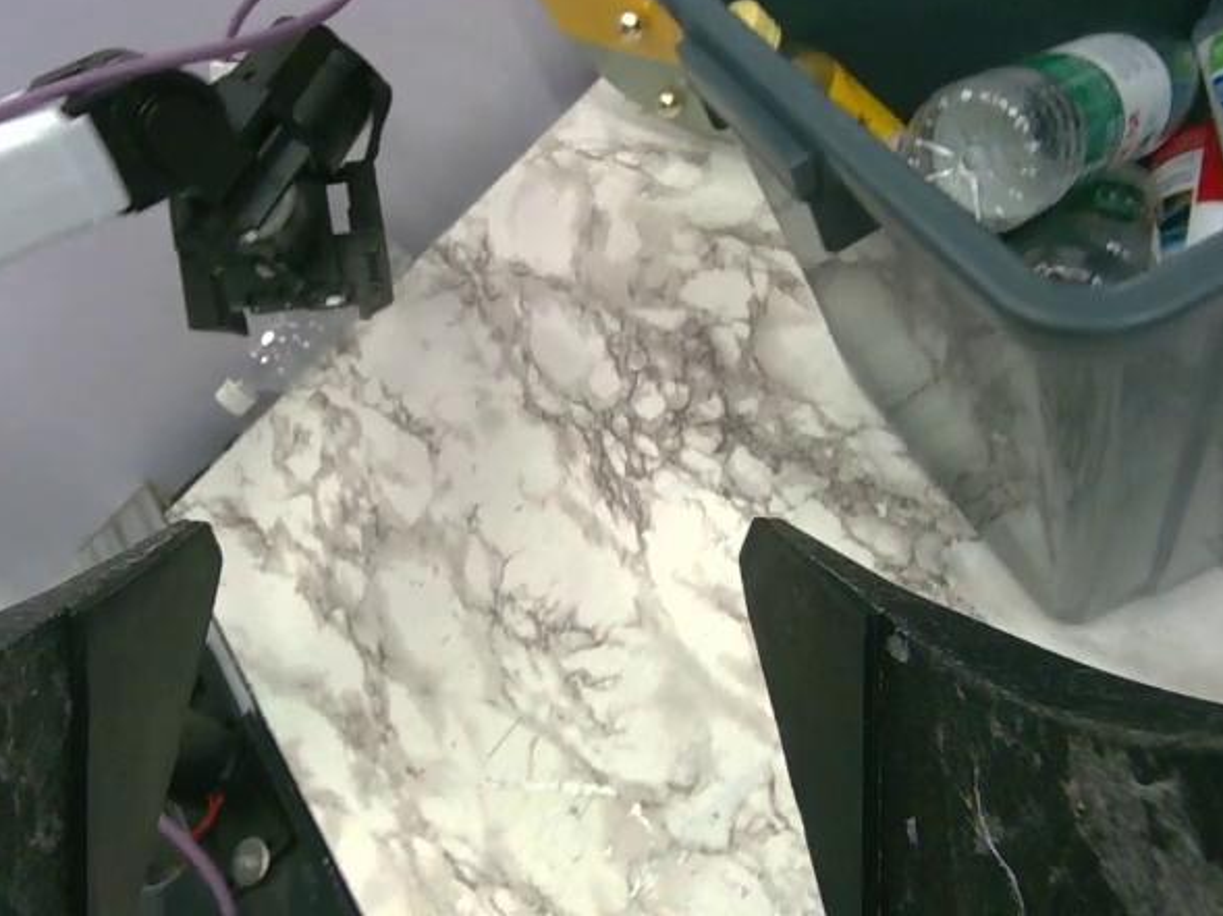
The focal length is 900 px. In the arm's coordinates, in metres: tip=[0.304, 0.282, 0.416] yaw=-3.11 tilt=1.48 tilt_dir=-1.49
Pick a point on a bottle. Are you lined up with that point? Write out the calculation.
Bottle: at (1049, 117)
Where the gripper would land, going straight down: (855, 852)
Gap right in the picture ≈ 0.155 m
Gap up in the picture ≈ 0.219 m
Picture right, in the arm's axes = (cos(yaw), sin(yaw)) = (cos(-3.11), sin(-3.11)) = (-1.000, -0.032)
Picture up, in the arm's axes = (-sin(yaw), cos(yaw)) = (0.032, -1.000)
Move = gap right × picture right + gap up × picture up = 0.155 × (-1.000, -0.032) + 0.219 × (0.032, -1.000) = (-0.148, -0.224) m
New position = tip + move = (0.304, 0.282) + (-0.148, -0.224) = (0.156, 0.058) m
Length of the move = √((-0.148)² + (-0.224)²) = 0.268 m
Lined up (within 0.02 m)? 0.268 ≥ 0.02, so no
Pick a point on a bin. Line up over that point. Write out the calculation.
Bin: at (1140, 418)
Where the gripper would land, going straight down: (855, 852)
Gap right in the picture ≈ 0.130 m
Gap up in the picture ≈ 0.066 m
Picture right, in the arm's axes = (cos(yaw), sin(yaw)) = (cos(-3.11), sin(-3.11)) = (-1.000, -0.032)
Picture up, in the arm's axes = (-sin(yaw), cos(yaw)) = (0.032, -1.000)
Move = gap right × picture right + gap up × picture up = 0.130 × (-1.000, -0.032) + 0.066 × (0.032, -1.000) = (-0.128, -0.070) m
New position = tip + move = (0.304, 0.282) + (-0.128, -0.070) = (0.176, 0.212) m
Length of the move = √((-0.128)² + (-0.070)²) = 0.146 m
Already lined up (within 0.02 m)? 0.146 ≥ 0.02, so no
